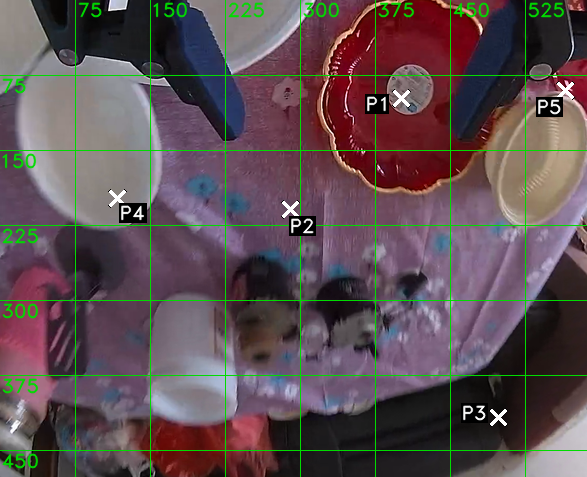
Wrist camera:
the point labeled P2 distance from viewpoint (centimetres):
28
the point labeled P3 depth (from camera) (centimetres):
126
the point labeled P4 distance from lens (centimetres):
21
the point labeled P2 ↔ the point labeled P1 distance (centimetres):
13
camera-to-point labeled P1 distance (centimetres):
24
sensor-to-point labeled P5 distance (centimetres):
22
